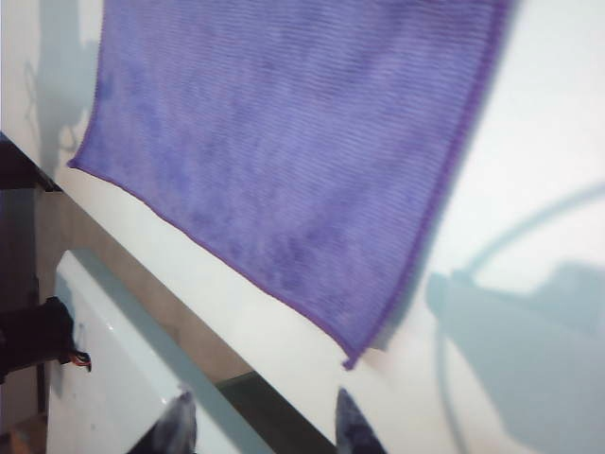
- camera-to-purple microfiber cloth at <293, 131> distance (inches): 8.0
